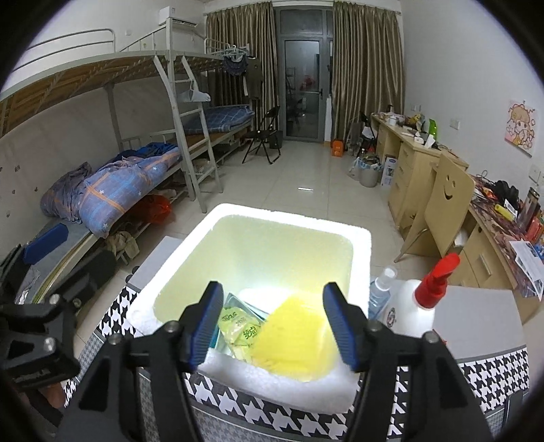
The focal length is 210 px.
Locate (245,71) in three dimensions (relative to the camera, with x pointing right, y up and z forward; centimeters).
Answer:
(-37.8, 228.1, 231.6)

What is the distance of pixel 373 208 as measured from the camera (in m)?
1.842

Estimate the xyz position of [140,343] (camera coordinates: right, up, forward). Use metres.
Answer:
(-0.053, -0.045, 0.062)

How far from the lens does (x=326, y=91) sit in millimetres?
2784

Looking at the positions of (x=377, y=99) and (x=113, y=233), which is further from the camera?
(x=377, y=99)

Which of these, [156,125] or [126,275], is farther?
[156,125]

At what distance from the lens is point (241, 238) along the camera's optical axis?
0.792 ft

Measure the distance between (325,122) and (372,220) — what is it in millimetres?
2238

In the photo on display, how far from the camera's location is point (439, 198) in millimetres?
820

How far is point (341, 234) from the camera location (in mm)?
197

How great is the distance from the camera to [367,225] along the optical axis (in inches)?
64.60

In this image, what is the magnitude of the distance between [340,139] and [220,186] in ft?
7.039

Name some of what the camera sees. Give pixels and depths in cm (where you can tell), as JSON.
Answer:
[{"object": "small clear bottle", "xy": [381, 289]}, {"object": "yellow foam net sleeve", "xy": [292, 337]}, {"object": "red trigger", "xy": [432, 288], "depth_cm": 13.3}, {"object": "white foam box", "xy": [360, 245], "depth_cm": 18.4}]

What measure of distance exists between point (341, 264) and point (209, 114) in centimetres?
342.7

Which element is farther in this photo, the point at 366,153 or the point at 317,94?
the point at 317,94

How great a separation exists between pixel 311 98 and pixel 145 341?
3.750 meters

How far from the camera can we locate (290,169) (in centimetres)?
250.3

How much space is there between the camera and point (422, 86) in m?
1.617
